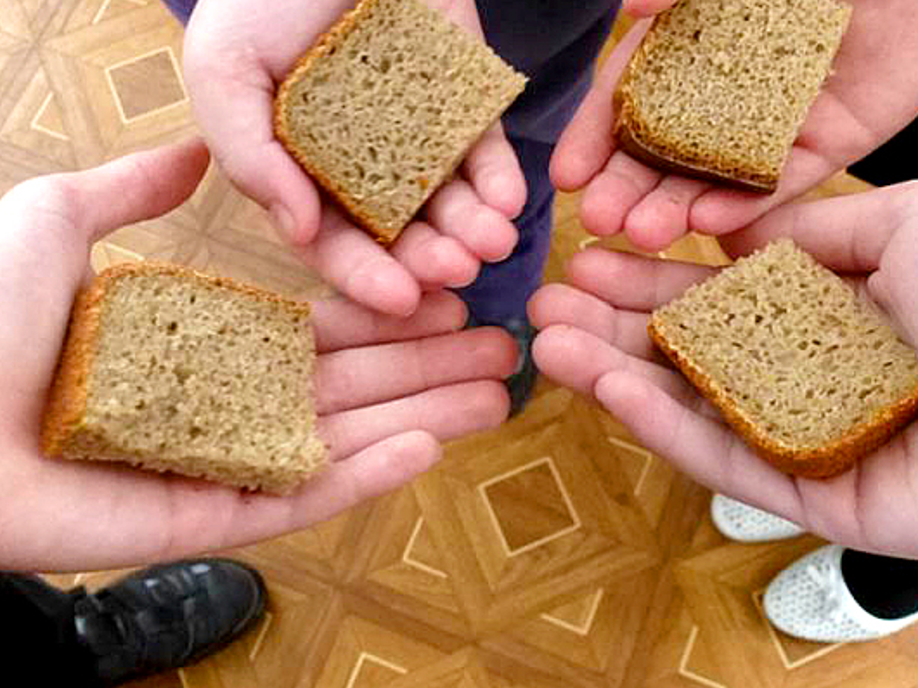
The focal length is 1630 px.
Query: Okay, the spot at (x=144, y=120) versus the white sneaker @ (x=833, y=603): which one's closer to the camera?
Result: The white sneaker @ (x=833, y=603).
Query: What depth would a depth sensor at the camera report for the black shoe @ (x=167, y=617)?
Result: 1.19 metres.
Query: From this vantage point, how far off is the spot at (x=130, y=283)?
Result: 0.89 metres.
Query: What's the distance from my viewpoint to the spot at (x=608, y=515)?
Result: 1.29 metres.
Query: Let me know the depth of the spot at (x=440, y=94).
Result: 0.92 metres.
